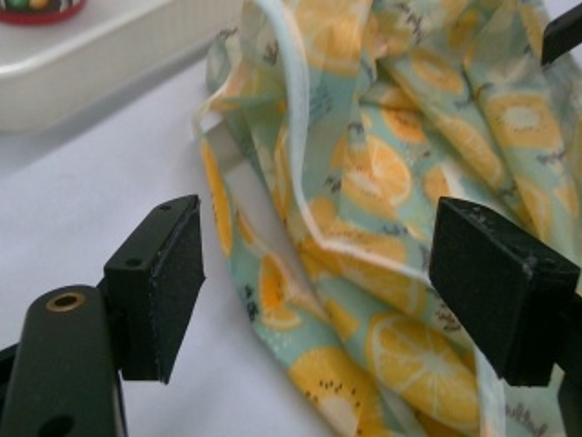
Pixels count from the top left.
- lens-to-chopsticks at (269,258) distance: no chopsticks in this image
- tray in view: yep
- the point at (328,410) camera range: 14 cm
- the point at (331,268) vs the cloth at (384,182) farther: the cloth at (384,182)
